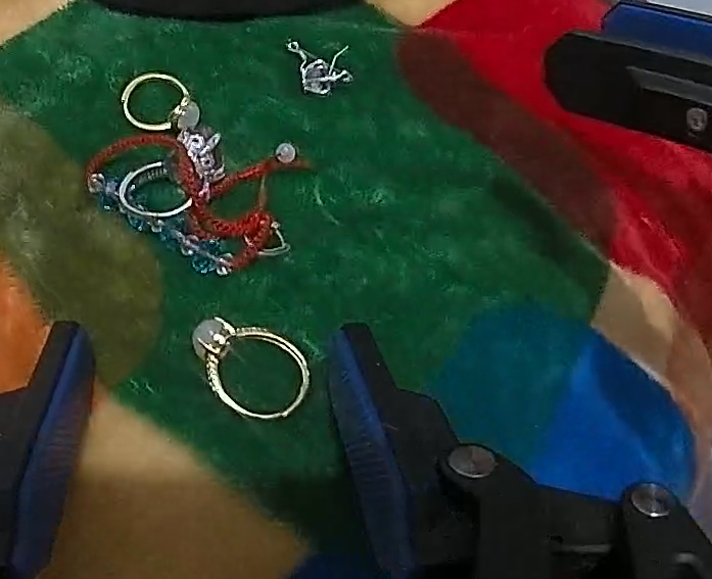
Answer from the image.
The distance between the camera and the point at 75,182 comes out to 5 inches.
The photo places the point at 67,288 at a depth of 5 inches.
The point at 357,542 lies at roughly 4 inches from the camera.
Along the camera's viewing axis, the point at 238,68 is 7 inches out.
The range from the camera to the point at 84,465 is 4 inches.
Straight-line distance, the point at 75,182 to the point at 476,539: 5 inches.
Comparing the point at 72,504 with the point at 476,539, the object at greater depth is the point at 72,504.
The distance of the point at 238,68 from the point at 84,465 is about 5 inches.
